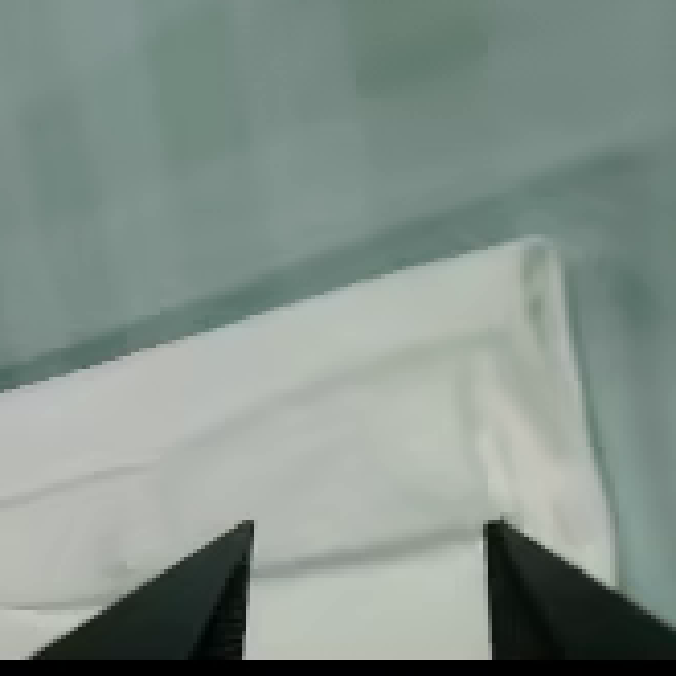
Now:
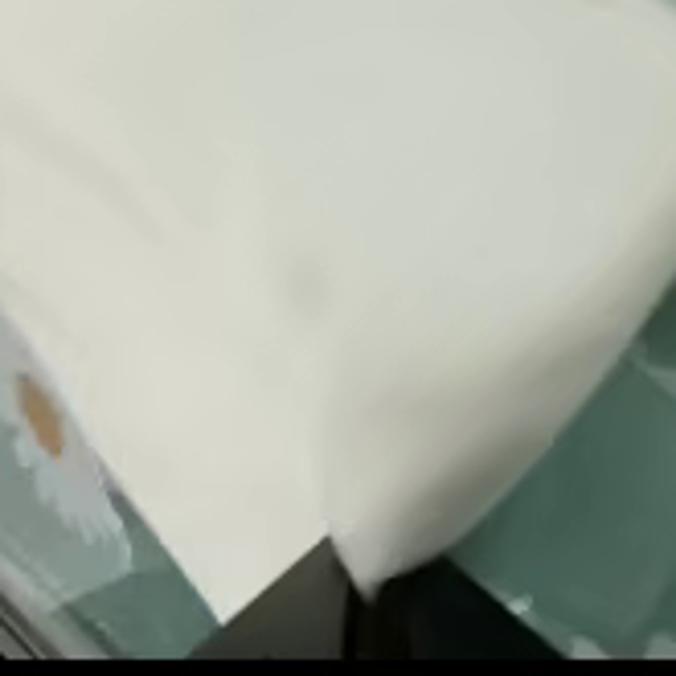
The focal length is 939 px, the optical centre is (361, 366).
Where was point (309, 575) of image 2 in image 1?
on the gripper
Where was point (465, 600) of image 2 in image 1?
on the gripper
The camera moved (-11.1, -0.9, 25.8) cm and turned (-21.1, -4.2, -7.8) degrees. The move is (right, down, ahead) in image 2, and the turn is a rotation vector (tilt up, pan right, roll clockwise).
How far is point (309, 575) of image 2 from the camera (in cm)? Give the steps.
Same point in image 1: it moves with the camera, so can't triangulate
Depth by eye ≈ 16.1 cm
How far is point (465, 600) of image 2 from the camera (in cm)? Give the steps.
Same point in image 1: it moves with the camera, so can't triangulate
Depth by eye ≈ 15.0 cm
